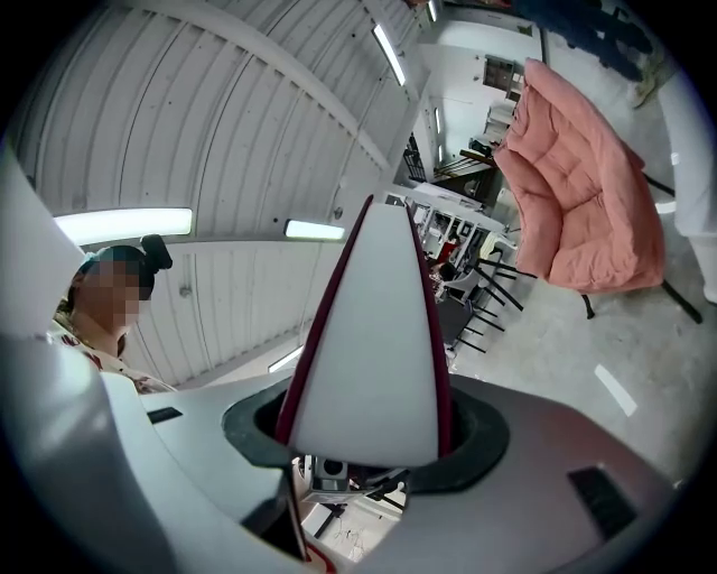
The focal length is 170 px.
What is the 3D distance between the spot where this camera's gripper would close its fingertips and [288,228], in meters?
1.941

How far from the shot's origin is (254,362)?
2.482 metres

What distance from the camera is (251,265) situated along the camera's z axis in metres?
1.906

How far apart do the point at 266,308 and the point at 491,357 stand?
3035mm

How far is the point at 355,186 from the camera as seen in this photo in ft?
9.690

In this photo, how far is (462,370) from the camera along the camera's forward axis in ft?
6.232

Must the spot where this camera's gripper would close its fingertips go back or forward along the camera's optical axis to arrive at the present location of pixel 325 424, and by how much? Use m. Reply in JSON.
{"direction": "back", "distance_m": 0.054}

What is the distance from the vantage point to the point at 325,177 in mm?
2252

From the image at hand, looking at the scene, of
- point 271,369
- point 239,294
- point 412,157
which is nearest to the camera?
point 239,294

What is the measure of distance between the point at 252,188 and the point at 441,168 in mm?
6353

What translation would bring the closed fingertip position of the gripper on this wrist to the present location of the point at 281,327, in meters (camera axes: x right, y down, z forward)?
(-1.499, 0.757, 2.909)

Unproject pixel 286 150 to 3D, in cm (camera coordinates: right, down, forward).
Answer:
(-84.5, -152.8, 153.4)

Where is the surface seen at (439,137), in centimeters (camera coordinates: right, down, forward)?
(265.0, -497.8, 430.9)

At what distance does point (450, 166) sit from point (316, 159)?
5226 millimetres

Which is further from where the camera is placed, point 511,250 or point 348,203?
point 348,203

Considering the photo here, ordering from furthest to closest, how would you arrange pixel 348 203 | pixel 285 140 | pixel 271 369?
pixel 348 203 > pixel 271 369 > pixel 285 140

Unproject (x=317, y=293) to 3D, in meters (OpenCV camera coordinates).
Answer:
(-0.919, 0.164, 3.546)

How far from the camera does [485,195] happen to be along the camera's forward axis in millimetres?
3713

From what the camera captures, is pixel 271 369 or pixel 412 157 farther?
pixel 412 157

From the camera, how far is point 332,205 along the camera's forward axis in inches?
105.39

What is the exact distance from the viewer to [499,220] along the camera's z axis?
8.970ft

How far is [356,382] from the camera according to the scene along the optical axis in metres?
0.064

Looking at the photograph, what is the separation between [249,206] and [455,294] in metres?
2.561

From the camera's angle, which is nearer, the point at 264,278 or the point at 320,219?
the point at 264,278

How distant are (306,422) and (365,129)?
3536 mm

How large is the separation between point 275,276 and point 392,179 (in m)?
3.076

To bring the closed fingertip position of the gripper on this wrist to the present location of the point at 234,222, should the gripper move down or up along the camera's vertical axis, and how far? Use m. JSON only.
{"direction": "up", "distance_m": 0.715}
